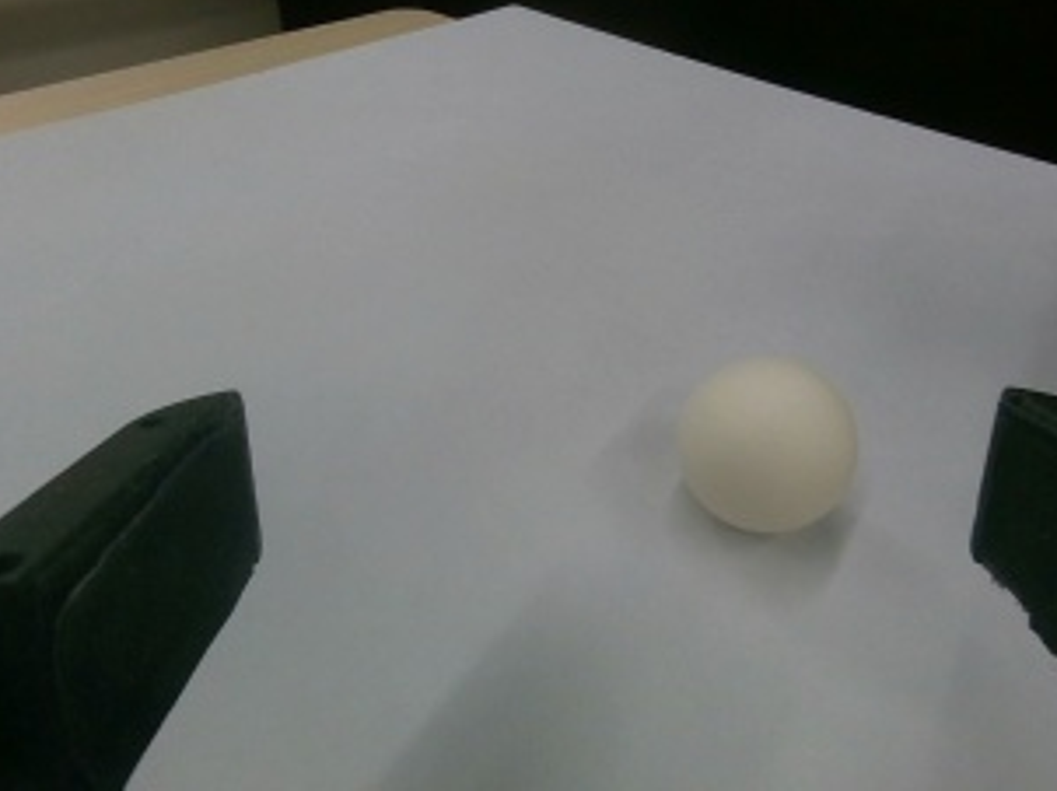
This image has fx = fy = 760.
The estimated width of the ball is 4 cm.
